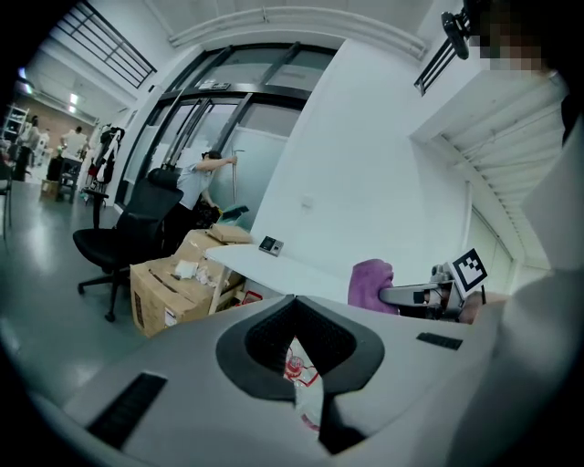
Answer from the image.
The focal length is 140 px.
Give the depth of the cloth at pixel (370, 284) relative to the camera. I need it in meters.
Approximately 0.226 meters.

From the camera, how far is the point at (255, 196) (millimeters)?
Approximately 1558 millimeters.

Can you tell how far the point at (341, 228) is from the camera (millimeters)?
Approximately 1134 millimeters.

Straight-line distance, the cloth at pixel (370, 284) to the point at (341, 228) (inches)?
Approximately 37.7 inches.

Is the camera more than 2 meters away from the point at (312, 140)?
No.

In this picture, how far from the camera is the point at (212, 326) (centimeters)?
Approximately 6.0 centimeters.

